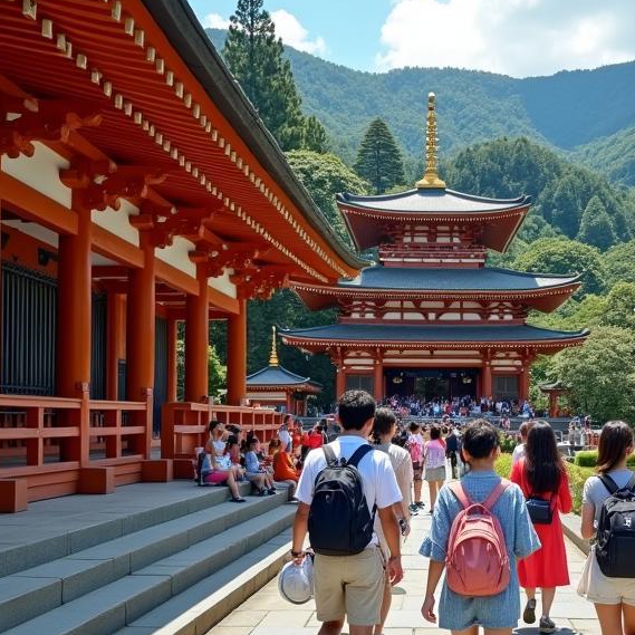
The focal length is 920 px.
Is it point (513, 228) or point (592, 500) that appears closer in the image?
point (592, 500)

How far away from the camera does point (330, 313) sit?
60356 millimetres

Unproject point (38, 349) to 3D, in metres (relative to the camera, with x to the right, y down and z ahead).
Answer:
(-3.44, 0.41, 11.76)

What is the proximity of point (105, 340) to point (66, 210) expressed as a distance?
5379mm

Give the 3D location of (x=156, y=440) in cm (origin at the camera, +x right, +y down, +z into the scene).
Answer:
(-298, 230, 1748)

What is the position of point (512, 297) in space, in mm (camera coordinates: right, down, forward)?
(7778, -800, 36032)

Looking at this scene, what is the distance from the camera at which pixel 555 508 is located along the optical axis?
6.28 m

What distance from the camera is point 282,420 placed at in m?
20.7

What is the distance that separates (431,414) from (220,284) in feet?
64.3

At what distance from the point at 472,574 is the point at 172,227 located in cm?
896

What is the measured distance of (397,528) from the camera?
15.7ft

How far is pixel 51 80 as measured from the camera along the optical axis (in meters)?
7.66

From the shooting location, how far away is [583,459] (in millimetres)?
30218

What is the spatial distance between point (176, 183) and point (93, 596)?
6222mm

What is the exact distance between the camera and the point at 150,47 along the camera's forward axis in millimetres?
6625

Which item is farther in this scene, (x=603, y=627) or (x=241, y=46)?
(x=241, y=46)

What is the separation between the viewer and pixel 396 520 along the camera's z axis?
4.69 m

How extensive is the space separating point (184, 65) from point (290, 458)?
30.3 ft

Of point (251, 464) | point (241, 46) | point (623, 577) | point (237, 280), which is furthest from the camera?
point (241, 46)

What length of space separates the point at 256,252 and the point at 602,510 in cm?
1139

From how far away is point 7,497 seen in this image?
7721 millimetres

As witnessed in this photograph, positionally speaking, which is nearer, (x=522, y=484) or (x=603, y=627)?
(x=603, y=627)

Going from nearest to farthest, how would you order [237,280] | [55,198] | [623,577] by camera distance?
[623,577]
[55,198]
[237,280]
